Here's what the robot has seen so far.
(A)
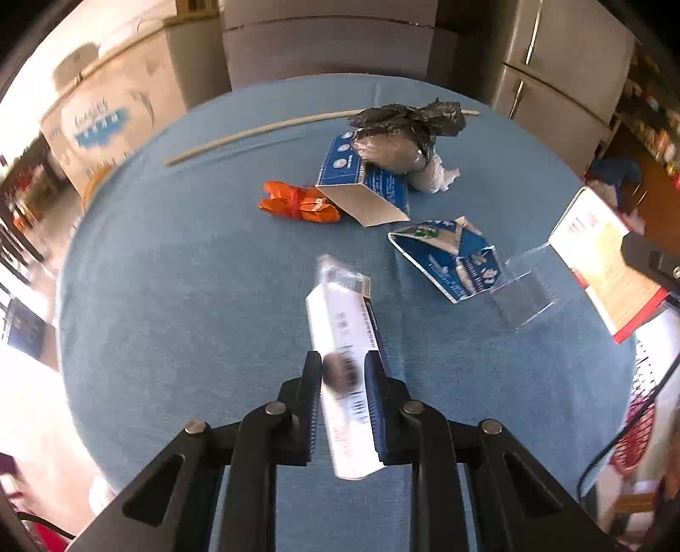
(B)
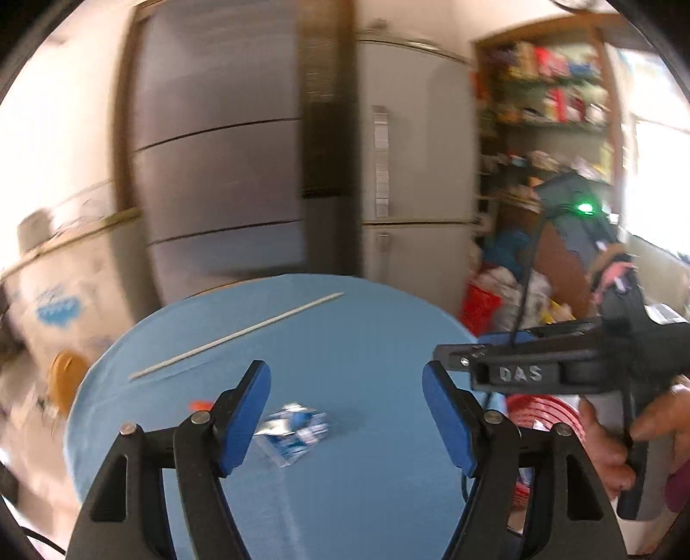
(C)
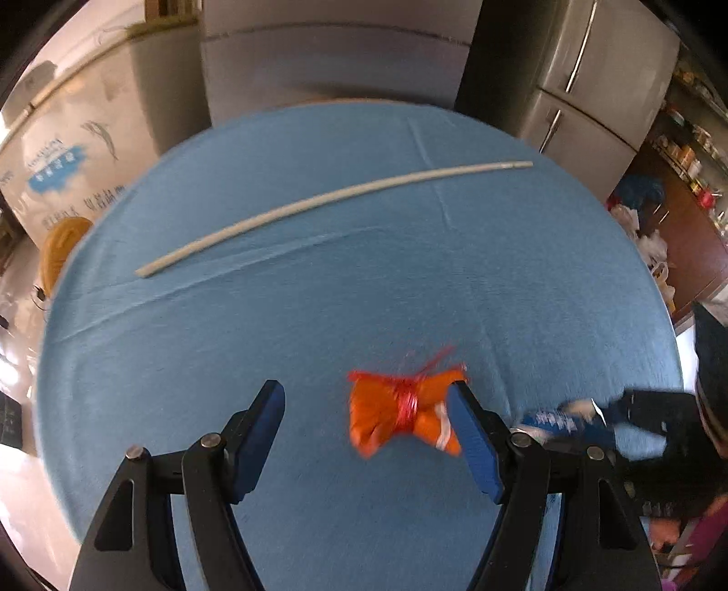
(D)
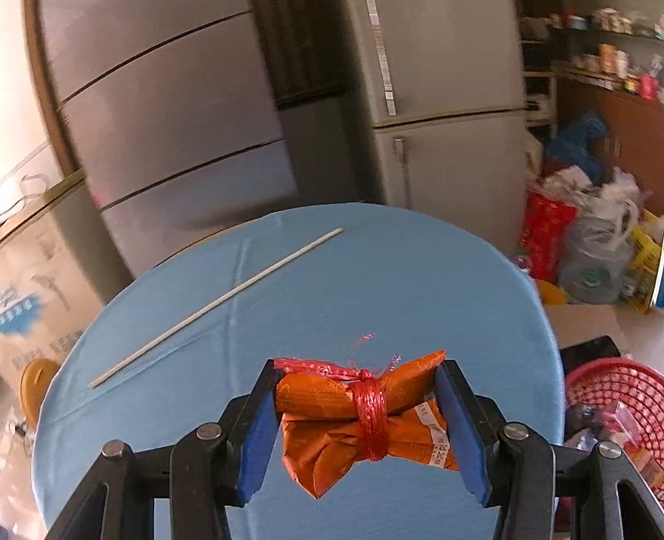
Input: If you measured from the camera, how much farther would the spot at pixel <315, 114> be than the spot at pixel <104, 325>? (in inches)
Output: 31.1 inches
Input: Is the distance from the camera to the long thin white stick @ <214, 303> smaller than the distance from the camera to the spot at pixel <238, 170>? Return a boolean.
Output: True
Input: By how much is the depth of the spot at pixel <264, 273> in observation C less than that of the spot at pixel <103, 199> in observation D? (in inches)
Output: 22.3 inches
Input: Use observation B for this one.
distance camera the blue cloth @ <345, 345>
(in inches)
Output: 20.7 inches
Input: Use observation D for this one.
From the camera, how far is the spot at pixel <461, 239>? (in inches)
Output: 21.7 inches
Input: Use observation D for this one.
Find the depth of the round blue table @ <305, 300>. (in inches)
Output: 20.2 inches
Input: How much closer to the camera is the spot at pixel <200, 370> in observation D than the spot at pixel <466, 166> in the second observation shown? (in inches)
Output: 19.5 inches
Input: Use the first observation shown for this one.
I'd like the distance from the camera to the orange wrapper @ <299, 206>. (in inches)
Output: 8.1 inches
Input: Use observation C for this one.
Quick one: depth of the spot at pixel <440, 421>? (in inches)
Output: 5.5 inches
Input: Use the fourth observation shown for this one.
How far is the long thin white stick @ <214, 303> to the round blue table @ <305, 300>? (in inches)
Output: 6.7 inches
